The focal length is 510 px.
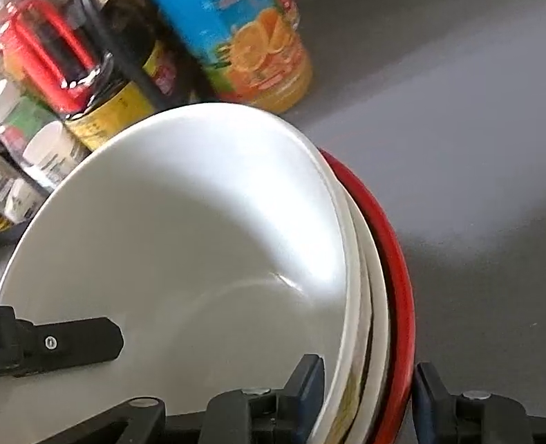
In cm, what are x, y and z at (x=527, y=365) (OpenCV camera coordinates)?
(13.6, 7.8, 24.5)

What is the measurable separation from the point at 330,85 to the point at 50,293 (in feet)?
1.02

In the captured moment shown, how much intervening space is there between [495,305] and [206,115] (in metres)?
0.20

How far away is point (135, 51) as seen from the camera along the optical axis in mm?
365

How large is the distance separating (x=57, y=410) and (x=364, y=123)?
0.987ft

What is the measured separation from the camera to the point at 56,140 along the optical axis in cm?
44.2

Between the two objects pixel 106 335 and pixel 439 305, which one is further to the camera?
pixel 439 305

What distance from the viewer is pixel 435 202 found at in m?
0.32

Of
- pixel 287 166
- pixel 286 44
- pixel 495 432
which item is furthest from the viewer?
pixel 286 44

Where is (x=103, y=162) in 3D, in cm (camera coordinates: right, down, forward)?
(-6.3, -2.2, 18.0)

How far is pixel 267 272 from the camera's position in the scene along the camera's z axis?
0.19m

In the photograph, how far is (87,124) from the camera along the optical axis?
1.250 ft

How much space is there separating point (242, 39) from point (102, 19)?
0.11 meters

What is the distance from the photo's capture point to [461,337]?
0.27 meters

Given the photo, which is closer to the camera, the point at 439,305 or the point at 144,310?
the point at 144,310

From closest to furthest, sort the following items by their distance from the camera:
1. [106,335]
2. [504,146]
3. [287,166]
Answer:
[287,166]
[106,335]
[504,146]

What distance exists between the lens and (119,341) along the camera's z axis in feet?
0.61

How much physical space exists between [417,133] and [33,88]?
33.0 cm

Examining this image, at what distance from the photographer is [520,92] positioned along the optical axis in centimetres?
33.8

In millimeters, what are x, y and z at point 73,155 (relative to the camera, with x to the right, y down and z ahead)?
(-190, -63, 459)

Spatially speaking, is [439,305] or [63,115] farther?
[63,115]

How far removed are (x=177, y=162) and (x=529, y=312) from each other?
0.679 feet

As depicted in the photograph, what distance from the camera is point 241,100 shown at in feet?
1.36
